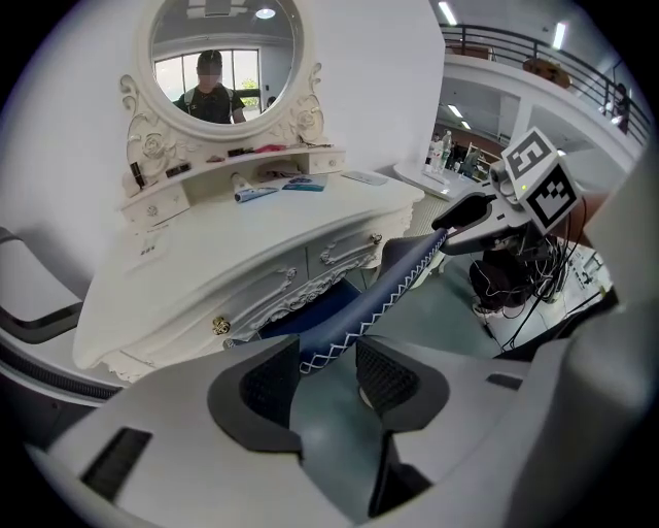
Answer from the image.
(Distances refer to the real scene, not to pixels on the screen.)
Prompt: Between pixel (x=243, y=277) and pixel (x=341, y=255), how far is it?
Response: Roughly 23 cm.

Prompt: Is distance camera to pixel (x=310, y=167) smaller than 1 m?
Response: Yes.

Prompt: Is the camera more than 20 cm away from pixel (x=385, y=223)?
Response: Yes.

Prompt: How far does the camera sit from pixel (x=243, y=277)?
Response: Roughly 22 cm.

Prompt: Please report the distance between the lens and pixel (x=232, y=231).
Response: Roughly 24 cm.

